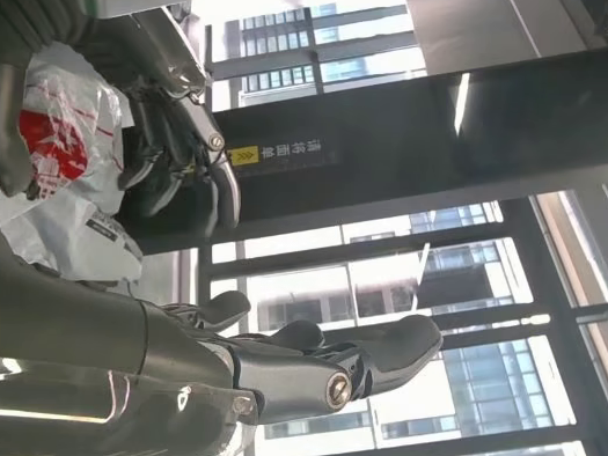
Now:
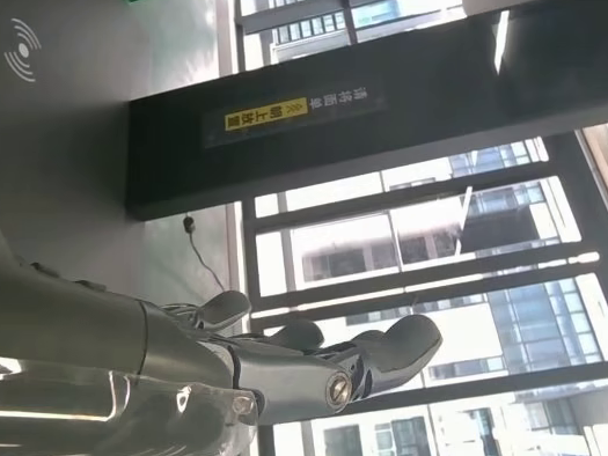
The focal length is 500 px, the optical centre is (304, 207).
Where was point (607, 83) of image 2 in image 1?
[560, 151]
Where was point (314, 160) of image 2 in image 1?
[267, 209]
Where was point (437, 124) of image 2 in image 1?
[393, 181]
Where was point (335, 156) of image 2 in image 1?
[288, 207]
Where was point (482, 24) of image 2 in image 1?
[441, 85]
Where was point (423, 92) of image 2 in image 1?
[381, 147]
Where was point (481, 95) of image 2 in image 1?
[440, 155]
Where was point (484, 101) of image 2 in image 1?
[441, 161]
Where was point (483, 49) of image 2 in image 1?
[443, 109]
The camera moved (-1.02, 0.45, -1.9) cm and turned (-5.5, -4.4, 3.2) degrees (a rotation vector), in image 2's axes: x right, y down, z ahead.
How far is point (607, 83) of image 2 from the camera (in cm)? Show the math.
In image 1: (560, 151)
Lens distortion: small
Corrected for the turn = (560, 151) rotated by (5.5, 4.4, -3.2) degrees = (610, 82)
Disparity in x = 610 - 607 = 3 px, too small to triangulate
Depth by eye ≈ 46.6 cm
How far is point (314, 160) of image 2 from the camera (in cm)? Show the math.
In image 1: (267, 209)
Lens distortion: small
Corrected for the turn = (267, 209) rotated by (5.5, 4.4, -3.2) degrees = (304, 162)
Disparity in x = 304 - 314 = -10 px
Pixels from centre = 304 - 304 = 0 px
Depth = (focal length × move right - pixels from centre × move ahead) / disparity = (500 × (-1.02) - 0 × (-1.9)) / (-10) = (-510 - 0) / (-10) = -510 / (-10) = 51.0 cm
